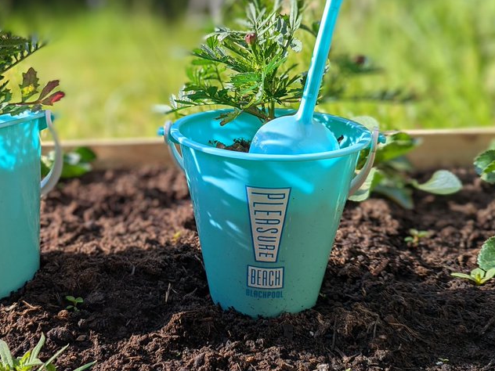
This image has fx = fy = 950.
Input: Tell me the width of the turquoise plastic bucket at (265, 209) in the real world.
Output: 0.164 meters.
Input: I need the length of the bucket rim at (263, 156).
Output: 0.162 meters.
